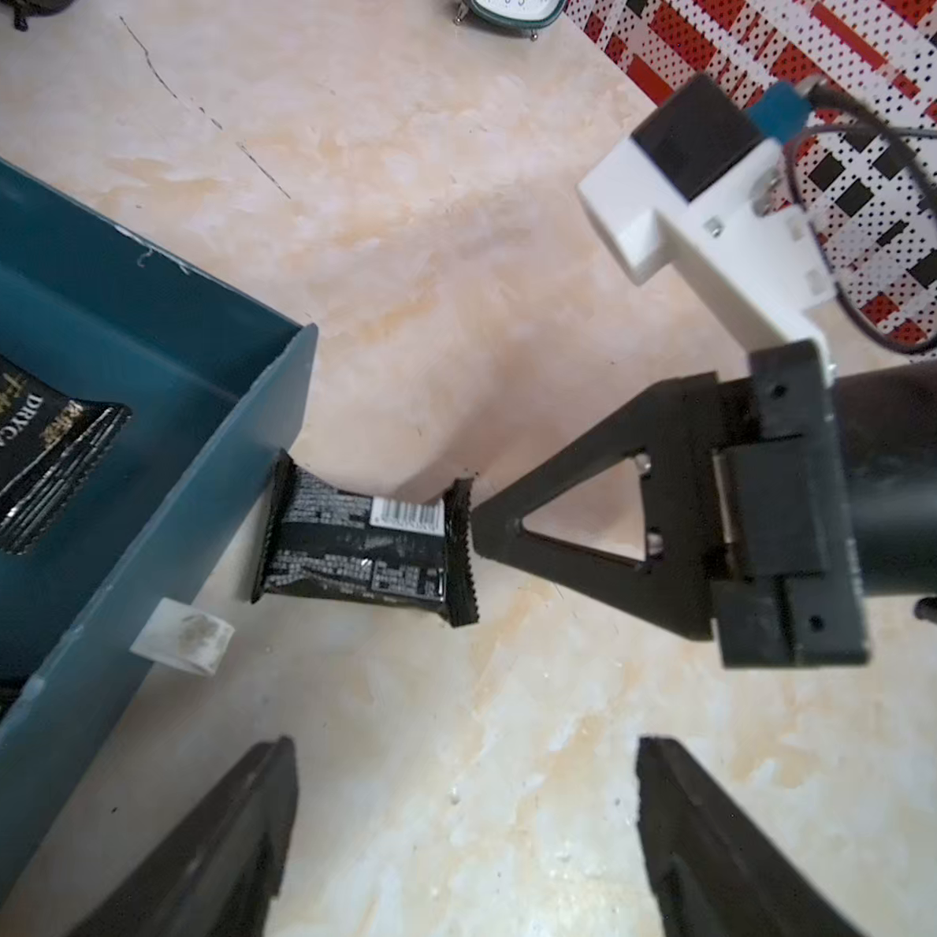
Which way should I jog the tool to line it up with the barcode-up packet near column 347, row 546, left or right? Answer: Left
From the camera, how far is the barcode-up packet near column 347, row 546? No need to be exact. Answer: 196 millimetres
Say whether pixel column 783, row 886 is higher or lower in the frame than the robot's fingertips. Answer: Lower
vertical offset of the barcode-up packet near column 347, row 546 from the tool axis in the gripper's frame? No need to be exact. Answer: Down 25 millimetres
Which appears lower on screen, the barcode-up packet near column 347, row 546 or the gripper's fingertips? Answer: The gripper's fingertips
